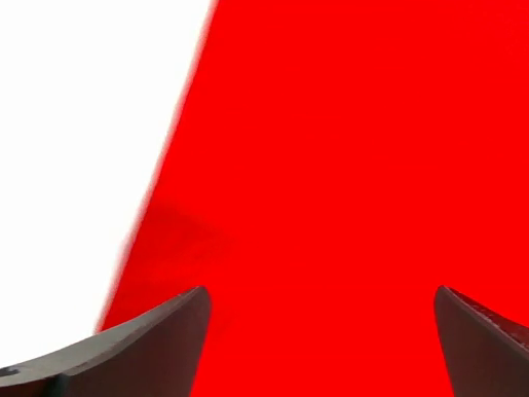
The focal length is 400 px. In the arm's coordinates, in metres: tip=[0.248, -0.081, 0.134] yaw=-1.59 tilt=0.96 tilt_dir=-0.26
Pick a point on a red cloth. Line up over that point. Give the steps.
Red cloth: pixel (374, 151)
Where the gripper would land: (261, 282)
Error right in the image ≈ 0.082 m
Error up in the image ≈ 0.095 m
Image right, in the arm's axes = (cos(yaw), sin(yaw)) = (cos(-1.59), sin(-1.59)) = (-0.019, -1.000)
Image up, in the arm's axes = (-sin(yaw), cos(yaw)) = (1.000, -0.019)
Move = error right × image right + error up × image up = 0.082 × (-0.019, -1.000) + 0.095 × (1.000, -0.019) = (0.093, -0.084) m
Target = tip + move = (0.248, -0.081) + (0.093, -0.084) = (0.341, -0.165) m
Length of the move = √(0.093² + (-0.084)²) = 0.125 m
Lined up before moving (within 0.02 m)? 0.125 ≥ 0.02, so no
